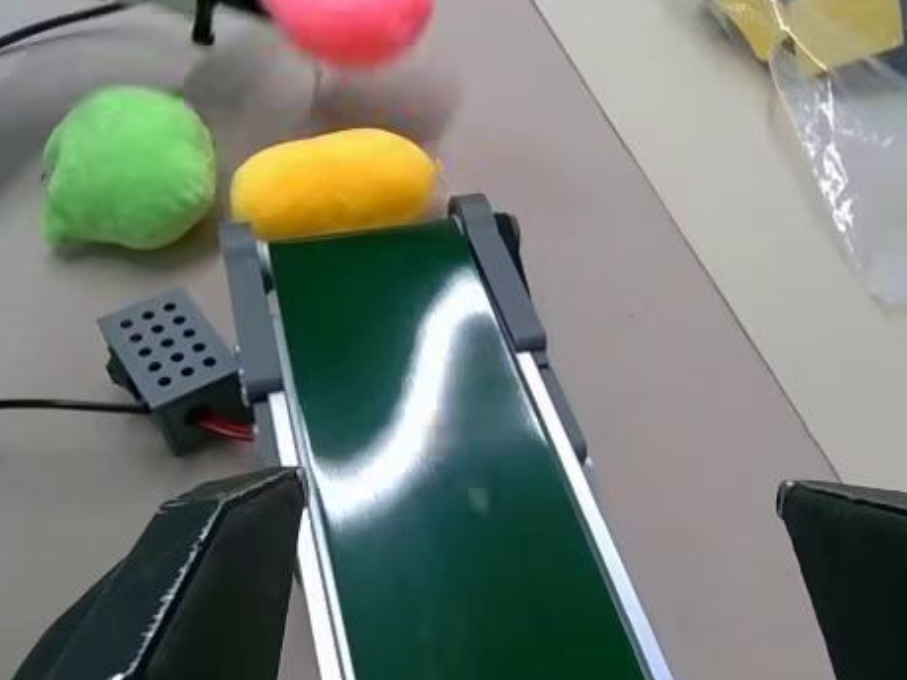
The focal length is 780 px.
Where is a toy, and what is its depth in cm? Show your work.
Pixel: (346, 16)
Opposite edges: (279, 25), (425, 25)
Size in the image = 425 - 279 = 146 px
Physical size ≈ 7.1 cm
Distance from the camera = focal length * physical size / size in the image = 780 * 7.1 / 146 = 37.9 cm
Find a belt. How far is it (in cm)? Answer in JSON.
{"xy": [441, 495], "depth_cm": 24.5}
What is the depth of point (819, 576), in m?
0.095
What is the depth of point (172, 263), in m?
0.374
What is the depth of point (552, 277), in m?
0.391
